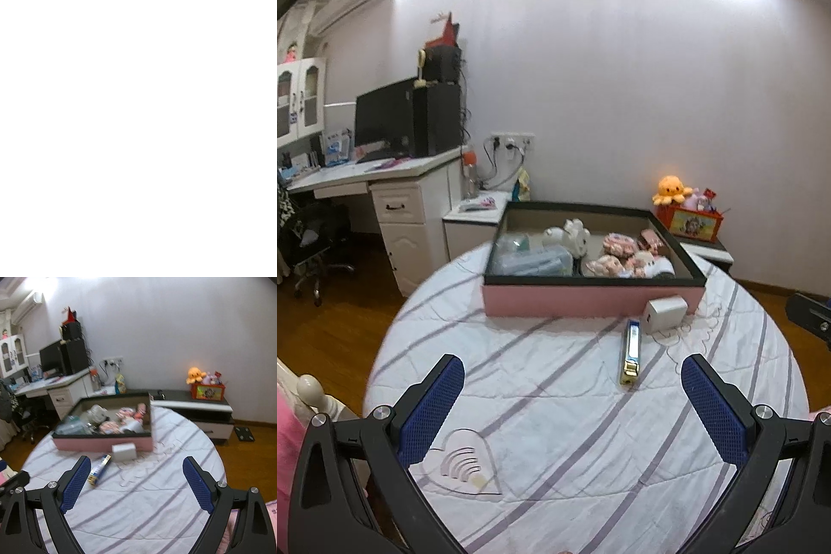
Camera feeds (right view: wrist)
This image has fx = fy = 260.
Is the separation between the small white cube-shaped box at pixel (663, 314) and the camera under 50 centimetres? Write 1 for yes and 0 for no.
1

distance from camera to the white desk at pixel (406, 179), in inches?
Maybe 36.4 inches.

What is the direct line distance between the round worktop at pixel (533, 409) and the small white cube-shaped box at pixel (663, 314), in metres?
It's about 0.177 metres.

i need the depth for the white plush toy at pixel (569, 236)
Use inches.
14.3 inches.

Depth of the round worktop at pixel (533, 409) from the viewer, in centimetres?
I'd estimate 21.4 centimetres.

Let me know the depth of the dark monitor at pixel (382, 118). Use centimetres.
Around 108.4 centimetres.

